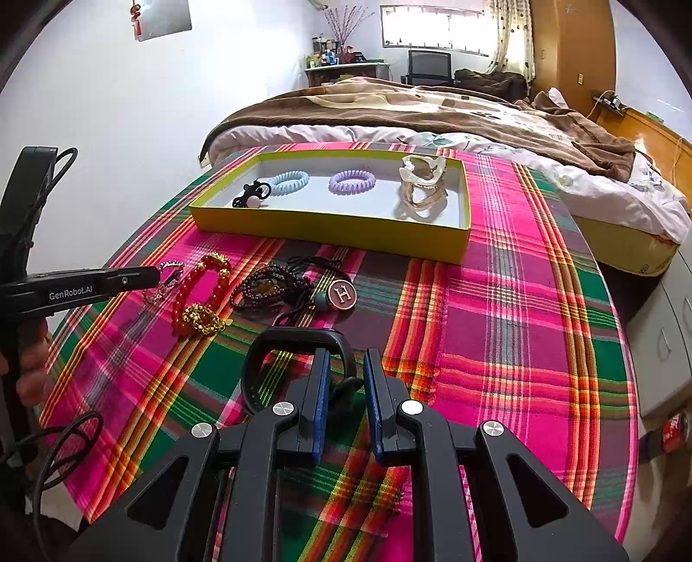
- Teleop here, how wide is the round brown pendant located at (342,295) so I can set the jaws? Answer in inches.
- 0.8 in.
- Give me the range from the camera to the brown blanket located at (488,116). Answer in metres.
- 0.834 m.
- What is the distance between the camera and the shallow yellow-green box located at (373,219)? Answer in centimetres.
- 18.6 cm.
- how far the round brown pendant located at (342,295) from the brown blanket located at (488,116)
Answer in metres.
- 1.179 m.
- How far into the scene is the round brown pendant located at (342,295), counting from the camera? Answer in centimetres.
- 17.1 cm.
